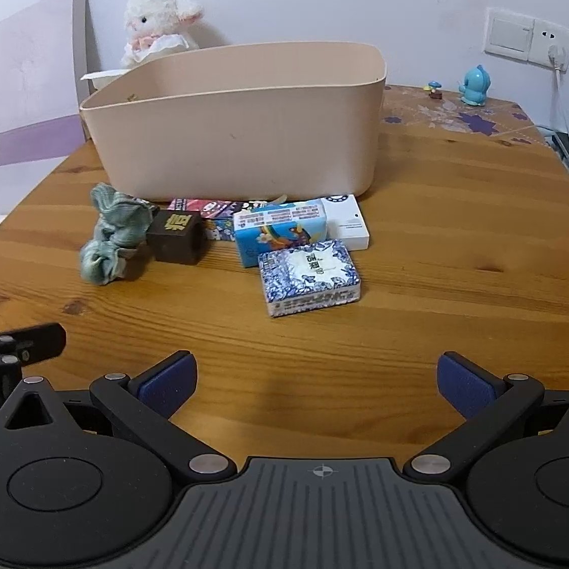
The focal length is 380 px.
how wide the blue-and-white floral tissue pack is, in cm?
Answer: approximately 6.5 cm
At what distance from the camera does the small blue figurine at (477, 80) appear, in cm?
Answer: approximately 53.7 cm
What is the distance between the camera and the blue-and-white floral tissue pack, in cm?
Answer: approximately 25.7 cm
